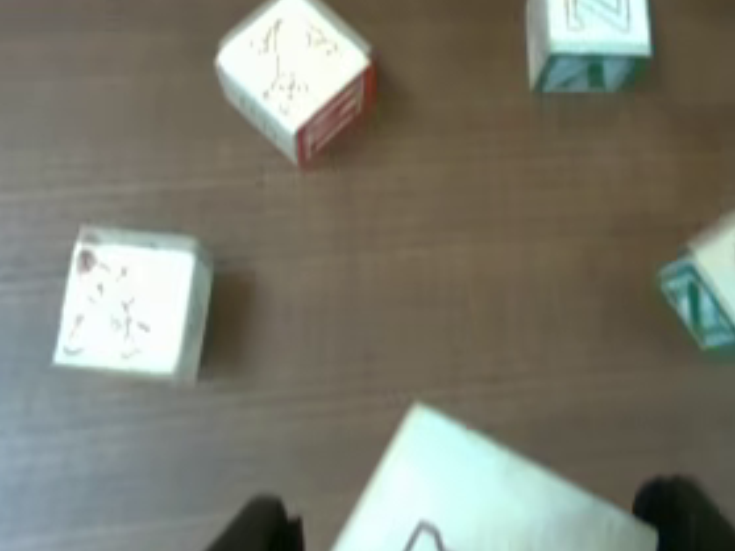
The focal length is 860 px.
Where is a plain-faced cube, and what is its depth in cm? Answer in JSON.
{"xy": [586, 3], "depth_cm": 24.2}
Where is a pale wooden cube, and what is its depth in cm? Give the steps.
Position in the image: (140, 272)
Edge pixels: (126, 371), (145, 233)
Apparent size = √((145 - 126)² + (371 - 233)²) = 139 px
Actual size ≈ 3.4 cm
Depth = focal length · actual size / apparent size = 860 · 3.4 / 139 = 21.0 cm
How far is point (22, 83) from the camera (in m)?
0.248
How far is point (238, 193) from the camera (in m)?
0.247
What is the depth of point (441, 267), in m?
0.249
